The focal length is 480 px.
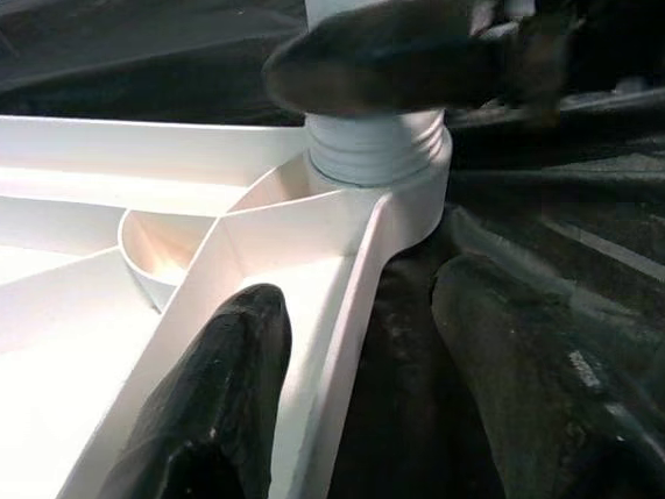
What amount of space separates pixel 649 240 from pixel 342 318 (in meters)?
0.114

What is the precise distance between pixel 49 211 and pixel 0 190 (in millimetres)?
57

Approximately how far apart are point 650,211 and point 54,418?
20.3cm

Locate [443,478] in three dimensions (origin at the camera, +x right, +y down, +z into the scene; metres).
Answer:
(0.027, 0.055, 0.114)

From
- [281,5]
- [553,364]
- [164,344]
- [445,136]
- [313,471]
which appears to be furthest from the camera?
[281,5]

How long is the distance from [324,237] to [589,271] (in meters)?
0.084

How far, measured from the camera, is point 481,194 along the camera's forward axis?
17.8 cm

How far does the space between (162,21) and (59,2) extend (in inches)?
4.26

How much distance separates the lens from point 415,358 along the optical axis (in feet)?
0.451

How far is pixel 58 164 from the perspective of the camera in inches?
8.24

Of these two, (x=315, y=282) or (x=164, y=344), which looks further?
(x=315, y=282)

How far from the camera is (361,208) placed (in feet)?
0.483

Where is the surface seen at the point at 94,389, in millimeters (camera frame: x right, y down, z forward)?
(-74, 43, 145)

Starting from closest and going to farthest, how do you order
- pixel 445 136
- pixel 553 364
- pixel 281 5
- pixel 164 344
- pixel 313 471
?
pixel 553 364
pixel 313 471
pixel 164 344
pixel 445 136
pixel 281 5

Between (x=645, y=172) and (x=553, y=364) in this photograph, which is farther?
(x=645, y=172)

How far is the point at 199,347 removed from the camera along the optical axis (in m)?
0.073

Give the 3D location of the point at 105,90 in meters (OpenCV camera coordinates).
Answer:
(-0.127, -0.089, 0.256)

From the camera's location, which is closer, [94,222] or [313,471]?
[313,471]

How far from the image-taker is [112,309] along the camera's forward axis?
0.520 ft

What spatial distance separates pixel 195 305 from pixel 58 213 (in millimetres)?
79

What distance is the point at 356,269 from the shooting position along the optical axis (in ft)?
0.380

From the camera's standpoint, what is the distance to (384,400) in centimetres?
13.0

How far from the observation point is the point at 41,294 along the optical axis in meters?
0.150
